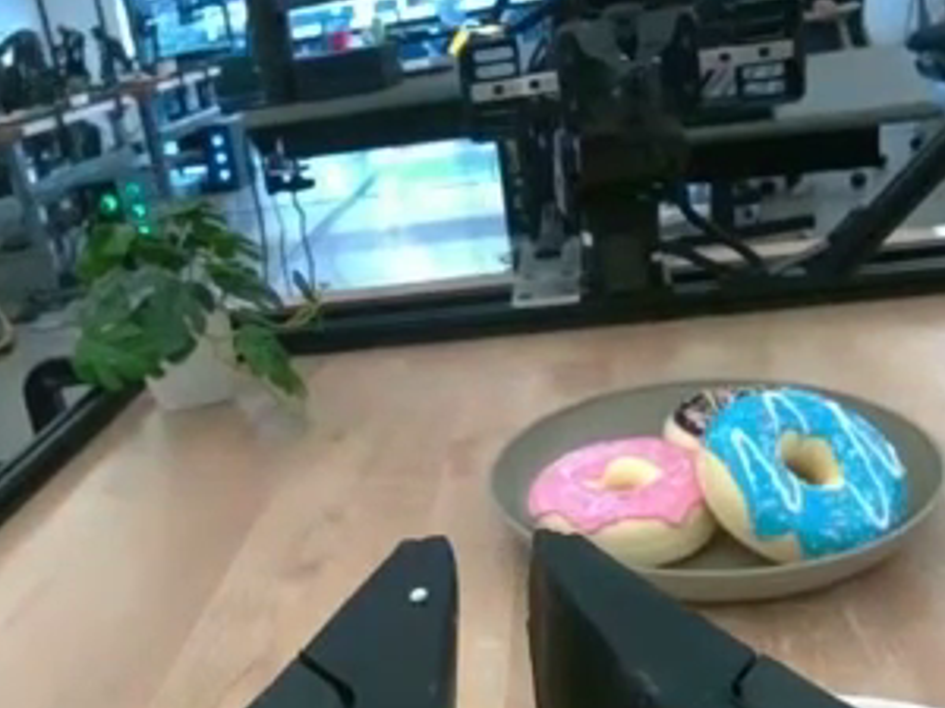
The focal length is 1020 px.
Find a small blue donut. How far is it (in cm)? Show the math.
Location: (773, 508)
Edges: (700, 475), (905, 475)
Span in pixels = 905 - 700 = 205 px
Real span ≈ 8.3 cm
Depth = focal length * real span / span in pixels = 1020 * 8.3 / 205 = 41.3 cm
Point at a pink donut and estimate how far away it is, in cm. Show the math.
Location: (612, 495)
Edges: (527, 501), (704, 501)
Span in pixels = 704 - 527 = 177 px
Real span ≈ 7.5 cm
Depth = focal length * real span / span in pixels = 1020 * 7.5 / 177 = 43.2 cm
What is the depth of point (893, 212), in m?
0.695
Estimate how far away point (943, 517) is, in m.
0.431
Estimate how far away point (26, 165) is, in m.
4.060
